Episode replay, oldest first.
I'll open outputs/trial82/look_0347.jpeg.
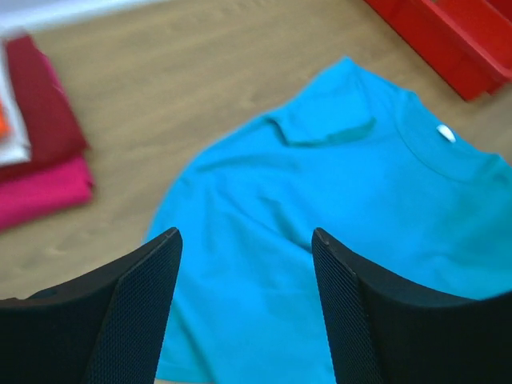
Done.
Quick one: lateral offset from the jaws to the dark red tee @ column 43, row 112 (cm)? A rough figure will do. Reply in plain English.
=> 22 centimeters left, approximately.
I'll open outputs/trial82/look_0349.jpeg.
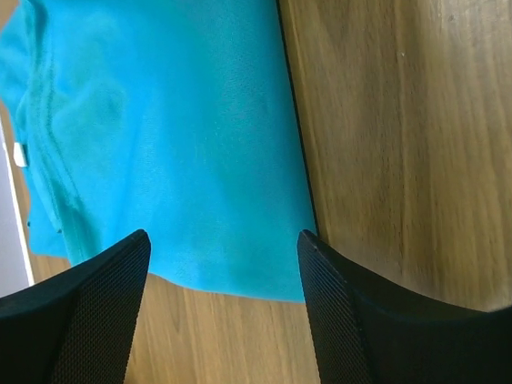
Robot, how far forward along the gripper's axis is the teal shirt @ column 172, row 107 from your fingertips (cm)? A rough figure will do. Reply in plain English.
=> Looks like 8 centimeters.
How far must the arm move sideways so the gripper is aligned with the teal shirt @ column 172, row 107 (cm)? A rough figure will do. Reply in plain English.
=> Approximately 3 centimeters left.
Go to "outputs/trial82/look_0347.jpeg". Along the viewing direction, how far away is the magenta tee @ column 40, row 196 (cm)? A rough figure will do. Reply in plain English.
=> The magenta tee @ column 40, row 196 sits about 32 centimeters away.
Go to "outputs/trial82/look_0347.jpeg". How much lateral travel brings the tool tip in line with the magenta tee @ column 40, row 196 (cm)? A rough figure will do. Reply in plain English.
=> Probably 22 centimeters left.
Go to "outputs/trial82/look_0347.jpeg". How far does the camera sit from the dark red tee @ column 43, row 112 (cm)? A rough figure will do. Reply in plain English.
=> 33 centimeters or so.
